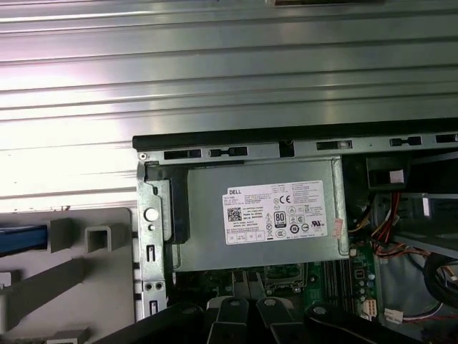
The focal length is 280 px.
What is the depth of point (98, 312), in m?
0.353
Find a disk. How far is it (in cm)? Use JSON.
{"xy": [22, 238], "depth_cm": 28.5}
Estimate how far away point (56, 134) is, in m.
0.373
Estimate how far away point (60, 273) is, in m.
0.309
